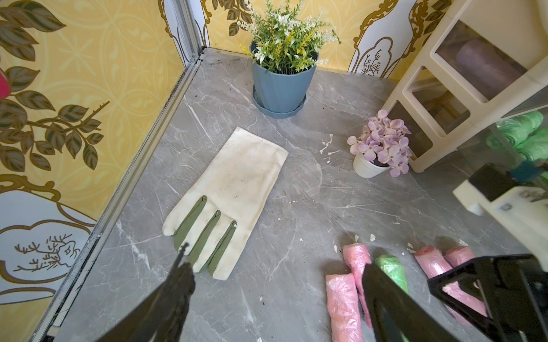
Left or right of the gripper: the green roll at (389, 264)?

right

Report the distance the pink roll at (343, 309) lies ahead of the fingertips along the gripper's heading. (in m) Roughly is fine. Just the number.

0.09

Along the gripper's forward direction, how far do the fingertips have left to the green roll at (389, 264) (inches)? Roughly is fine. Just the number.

5

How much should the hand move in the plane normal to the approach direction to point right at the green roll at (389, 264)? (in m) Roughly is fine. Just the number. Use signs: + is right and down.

[0.17, 0.17]

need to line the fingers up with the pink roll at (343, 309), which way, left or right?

right

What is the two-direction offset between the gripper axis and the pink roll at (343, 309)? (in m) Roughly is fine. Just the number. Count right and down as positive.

[0.09, 0.20]

